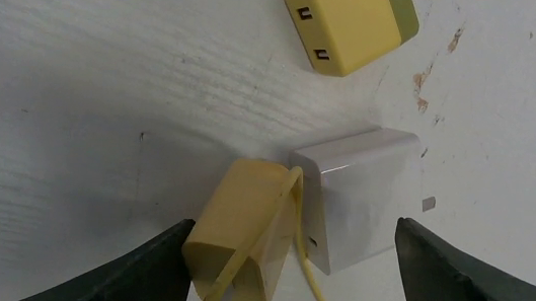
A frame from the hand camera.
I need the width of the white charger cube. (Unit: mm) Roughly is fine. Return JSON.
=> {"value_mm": 55}
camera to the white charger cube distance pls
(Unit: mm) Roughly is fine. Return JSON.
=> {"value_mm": 173}
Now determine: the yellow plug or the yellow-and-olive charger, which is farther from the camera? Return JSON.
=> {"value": "yellow-and-olive charger"}
